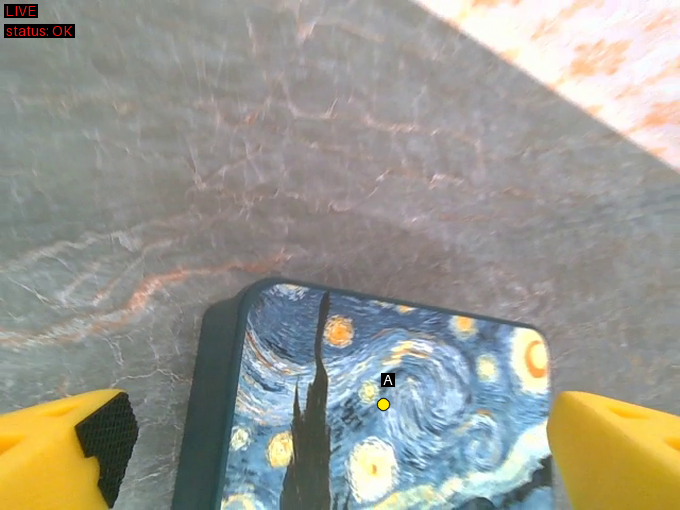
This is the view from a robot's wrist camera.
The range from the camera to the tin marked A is 16.9cm.
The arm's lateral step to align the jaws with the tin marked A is 1.7cm to the right.
